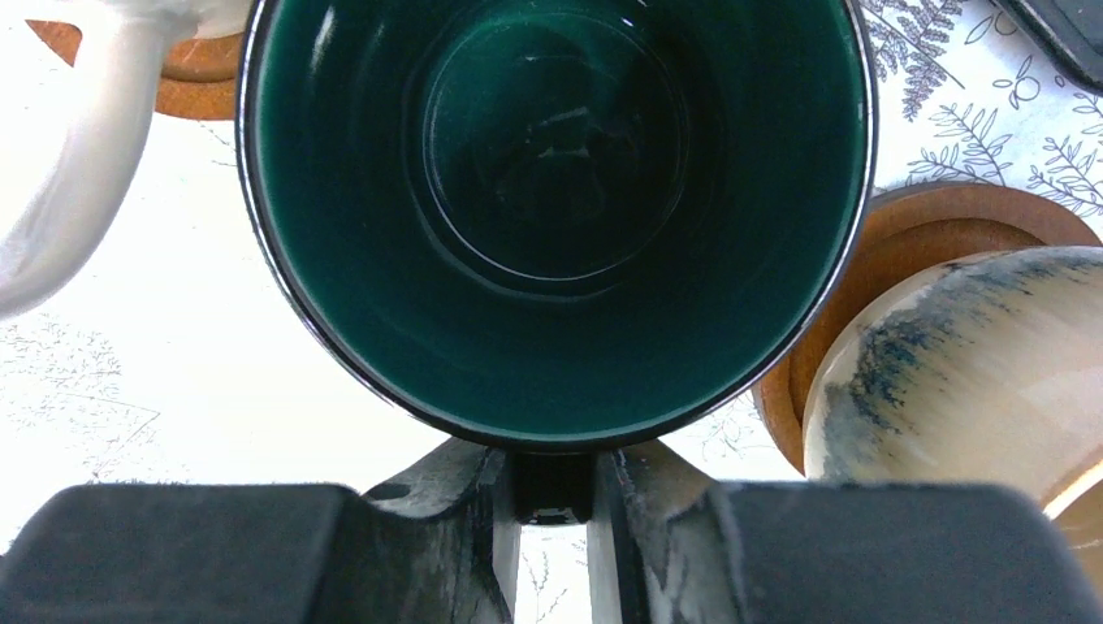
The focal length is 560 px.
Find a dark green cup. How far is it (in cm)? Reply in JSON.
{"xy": [557, 178], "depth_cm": 14.5}
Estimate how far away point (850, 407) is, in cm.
12.9
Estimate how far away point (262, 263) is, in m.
0.182
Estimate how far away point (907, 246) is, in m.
0.165
